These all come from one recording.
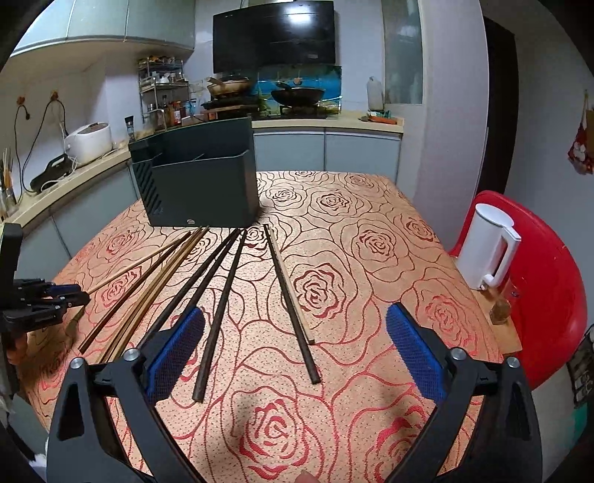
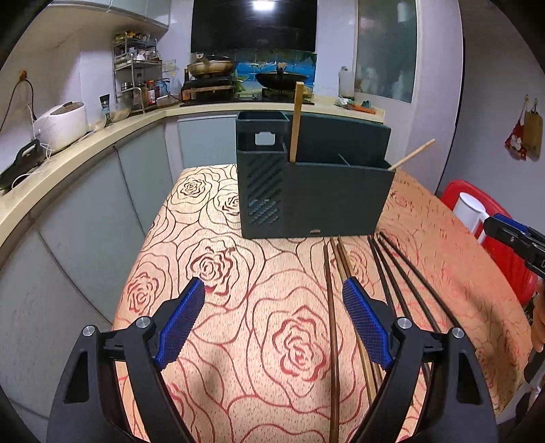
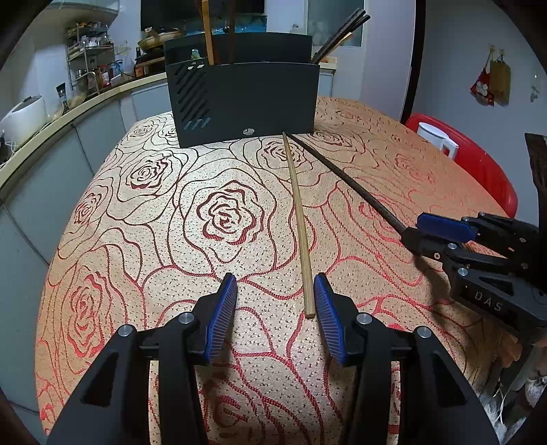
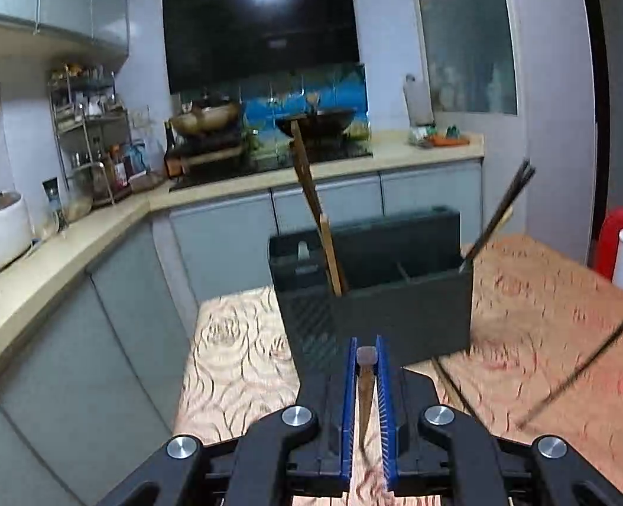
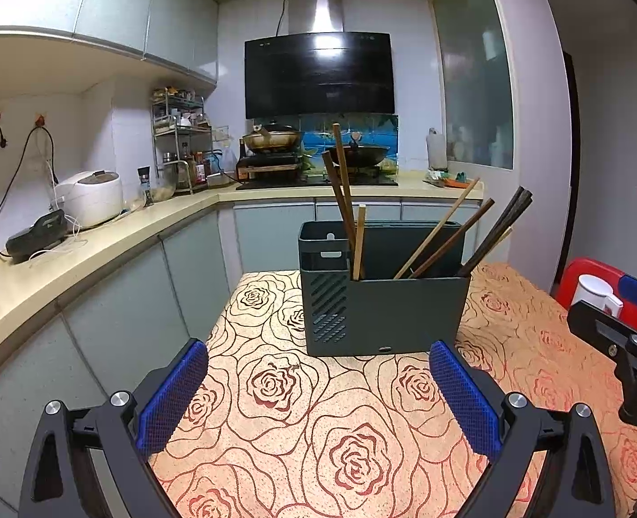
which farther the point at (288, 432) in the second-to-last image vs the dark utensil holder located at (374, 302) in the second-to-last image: The dark utensil holder located at (374, 302) in the second-to-last image
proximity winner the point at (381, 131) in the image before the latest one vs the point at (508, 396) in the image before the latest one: The point at (508, 396) in the image before the latest one
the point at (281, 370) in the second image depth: 0.157 m
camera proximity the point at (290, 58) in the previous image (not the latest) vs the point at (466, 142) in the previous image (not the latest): The point at (466, 142) in the previous image (not the latest)
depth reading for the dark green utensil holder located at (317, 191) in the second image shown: 0.254 m
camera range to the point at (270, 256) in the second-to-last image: 0.365 m
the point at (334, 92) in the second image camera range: 1.330 m
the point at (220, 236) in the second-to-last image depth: 1.233 m
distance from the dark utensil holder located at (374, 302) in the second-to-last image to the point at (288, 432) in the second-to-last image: 0.294 m
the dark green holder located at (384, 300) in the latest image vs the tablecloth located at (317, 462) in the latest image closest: The tablecloth
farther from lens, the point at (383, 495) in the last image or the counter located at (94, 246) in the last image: The counter located at (94, 246) in the last image
